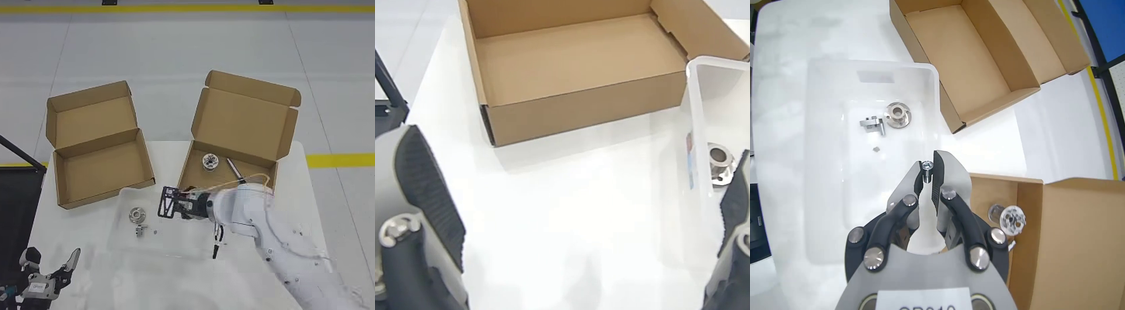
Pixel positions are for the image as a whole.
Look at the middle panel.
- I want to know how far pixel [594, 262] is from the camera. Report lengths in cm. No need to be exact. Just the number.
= 30
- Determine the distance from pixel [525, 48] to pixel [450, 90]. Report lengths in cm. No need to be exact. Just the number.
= 12
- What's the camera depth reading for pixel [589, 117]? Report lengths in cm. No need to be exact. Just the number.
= 37
